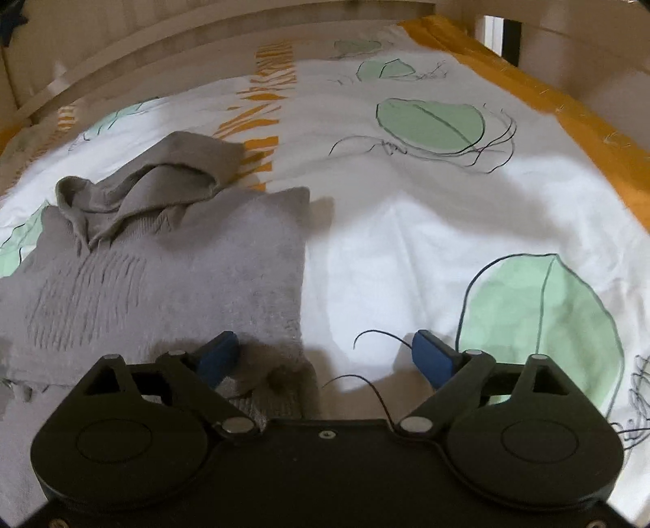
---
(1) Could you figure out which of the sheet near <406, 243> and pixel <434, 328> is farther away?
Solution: the sheet near <406, 243>
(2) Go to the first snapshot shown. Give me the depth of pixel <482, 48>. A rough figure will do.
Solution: about 20 in
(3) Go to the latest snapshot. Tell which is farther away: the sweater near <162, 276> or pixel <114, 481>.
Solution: the sweater near <162, 276>
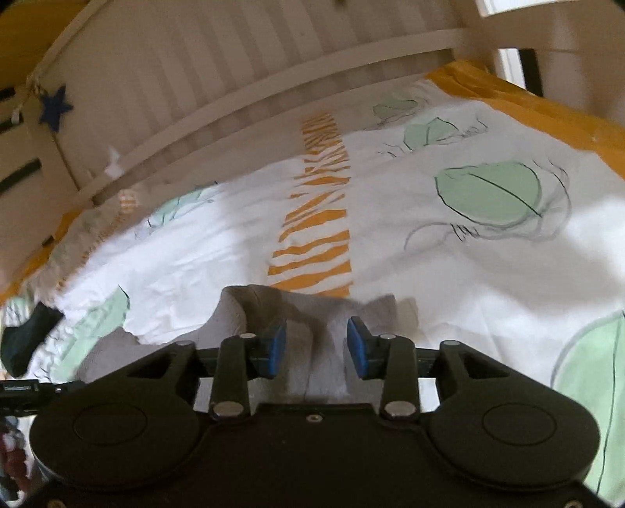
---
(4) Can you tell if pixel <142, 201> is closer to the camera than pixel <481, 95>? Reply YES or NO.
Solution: NO
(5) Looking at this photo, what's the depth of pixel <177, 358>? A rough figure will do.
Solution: about 3 in
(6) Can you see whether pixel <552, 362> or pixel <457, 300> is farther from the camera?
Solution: pixel <457, 300>
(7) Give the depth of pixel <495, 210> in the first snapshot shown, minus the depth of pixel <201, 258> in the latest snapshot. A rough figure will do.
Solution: -9 in
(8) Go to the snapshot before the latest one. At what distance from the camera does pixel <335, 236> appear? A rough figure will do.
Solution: about 8 in
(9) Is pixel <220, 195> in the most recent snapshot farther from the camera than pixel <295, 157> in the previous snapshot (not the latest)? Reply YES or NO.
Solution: YES
